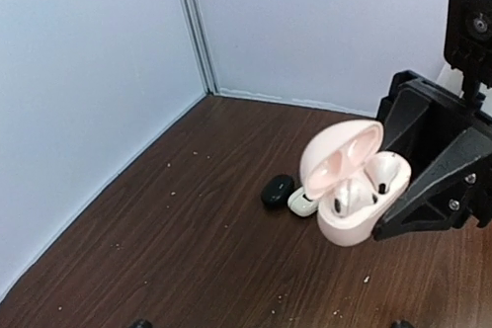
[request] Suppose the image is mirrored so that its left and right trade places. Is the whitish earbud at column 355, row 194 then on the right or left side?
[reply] Left.
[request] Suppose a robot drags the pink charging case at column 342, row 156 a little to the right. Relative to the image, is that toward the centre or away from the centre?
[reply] Away from the centre.
